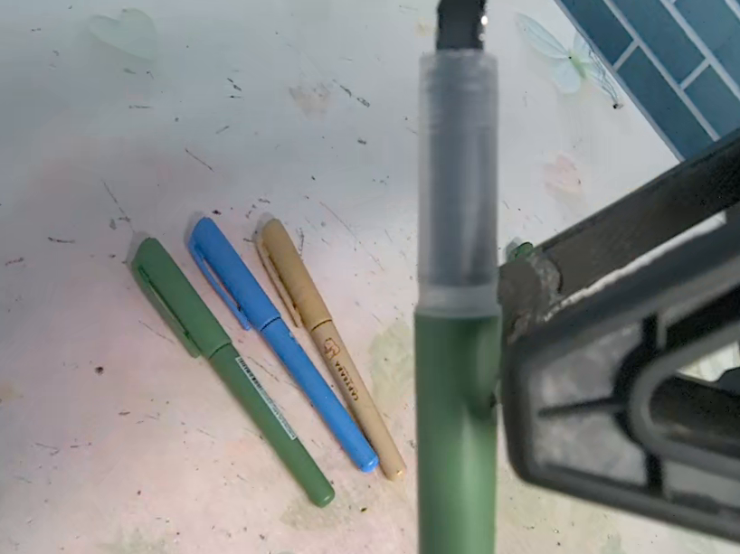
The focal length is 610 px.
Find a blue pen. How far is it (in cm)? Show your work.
Pixel: (219, 263)
Edges: (193, 227), (371, 471)
Size in pixels = sqrt((371 - 193)^2 + (471 - 227)^2) = 302 px
Real size: about 13.6 cm
Depth = focal length * real size / size in pixels = 610 * 13.6 / 302 = 27.5 cm
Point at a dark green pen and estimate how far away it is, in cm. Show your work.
Pixel: (159, 275)
Edges: (138, 247), (327, 504)
Size in pixels = sqrt((327 - 138)^2 + (504 - 247)^2) = 319 px
Real size: about 13.5 cm
Depth = focal length * real size / size in pixels = 610 * 13.5 / 319 = 25.8 cm
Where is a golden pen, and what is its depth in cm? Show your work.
Pixel: (279, 259)
Edges: (263, 225), (394, 478)
Size in pixels = sqrt((394 - 263)^2 + (478 - 225)^2) = 285 px
Real size: about 13.3 cm
Depth = focal length * real size / size in pixels = 610 * 13.3 / 285 = 28.5 cm
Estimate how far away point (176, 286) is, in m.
0.271
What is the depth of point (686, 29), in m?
0.562
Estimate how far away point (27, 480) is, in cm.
22.3
